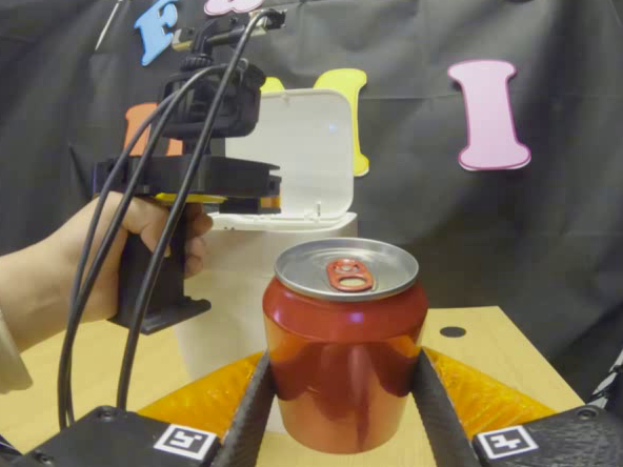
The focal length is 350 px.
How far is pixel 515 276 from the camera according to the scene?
0.682 meters

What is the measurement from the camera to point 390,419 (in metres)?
0.124

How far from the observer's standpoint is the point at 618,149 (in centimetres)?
51.2

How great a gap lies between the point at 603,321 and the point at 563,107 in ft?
1.995

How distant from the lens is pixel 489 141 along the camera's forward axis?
2.072 feet

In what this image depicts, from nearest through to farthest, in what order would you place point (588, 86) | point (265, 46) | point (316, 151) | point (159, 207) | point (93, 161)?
point (159, 207) → point (316, 151) → point (588, 86) → point (265, 46) → point (93, 161)

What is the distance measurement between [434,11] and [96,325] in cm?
122.5

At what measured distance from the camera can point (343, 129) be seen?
0.430m

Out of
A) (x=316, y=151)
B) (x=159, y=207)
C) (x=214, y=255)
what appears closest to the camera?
(x=159, y=207)

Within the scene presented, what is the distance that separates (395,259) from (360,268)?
0.017m

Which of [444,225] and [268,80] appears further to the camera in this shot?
[268,80]

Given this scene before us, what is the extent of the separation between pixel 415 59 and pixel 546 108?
0.348 m

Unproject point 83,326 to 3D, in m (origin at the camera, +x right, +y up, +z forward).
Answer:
(-0.554, -0.264, 0.644)

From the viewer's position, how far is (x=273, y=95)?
1.450ft

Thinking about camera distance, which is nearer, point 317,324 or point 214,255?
point 317,324

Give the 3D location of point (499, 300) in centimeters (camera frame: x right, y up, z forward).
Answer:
(44.5, -19.3, 70.8)

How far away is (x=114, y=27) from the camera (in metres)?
0.947

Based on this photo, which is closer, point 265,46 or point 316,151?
point 316,151

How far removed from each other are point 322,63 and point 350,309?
84.3 centimetres

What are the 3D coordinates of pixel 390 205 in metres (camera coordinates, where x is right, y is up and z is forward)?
(0.180, 0.071, 0.749)

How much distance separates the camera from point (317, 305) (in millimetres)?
105

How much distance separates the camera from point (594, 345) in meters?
0.586

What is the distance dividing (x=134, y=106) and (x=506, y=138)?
1.113 metres
